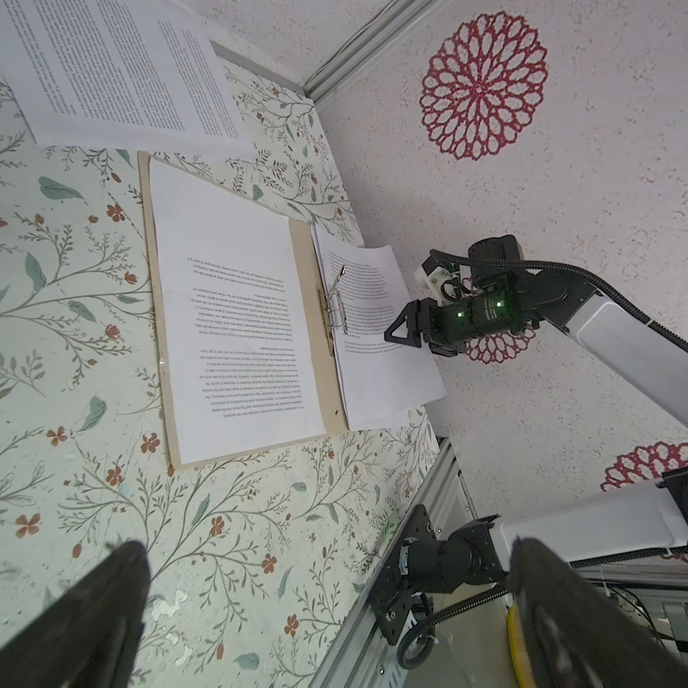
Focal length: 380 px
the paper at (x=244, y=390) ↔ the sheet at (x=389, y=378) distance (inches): 13
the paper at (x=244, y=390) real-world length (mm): 298
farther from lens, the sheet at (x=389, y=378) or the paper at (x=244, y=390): sheet
